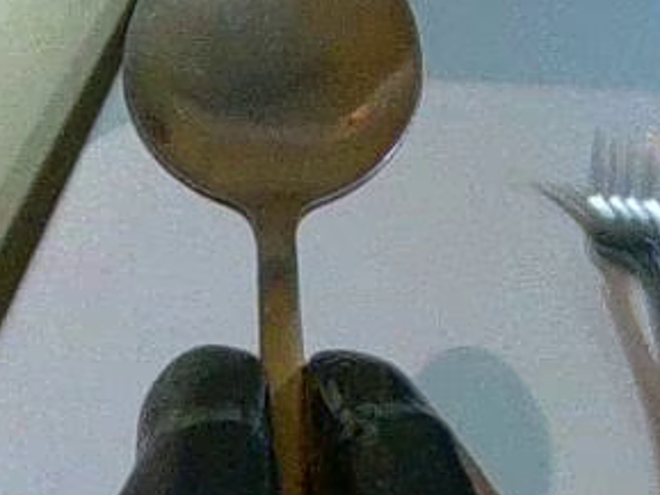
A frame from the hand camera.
The camera sees the grey desk at (x=439, y=270) at a depth of 12 inches.
Straight-line distance, the spoon at (x=270, y=42) to the point at (x=35, y=12): 13 inches.
Relative to the camera, the spoon at (x=270, y=42) sits at a depth of 5 inches.
The offset in depth of the point at (x=35, y=12) relative to the point at (x=601, y=208) is 3 inches.
The actual distance between the grey desk at (x=439, y=270) and the point at (x=195, y=74) is close to 8 inches.
The camera is separated from the point at (x=195, y=74) by 5 inches.
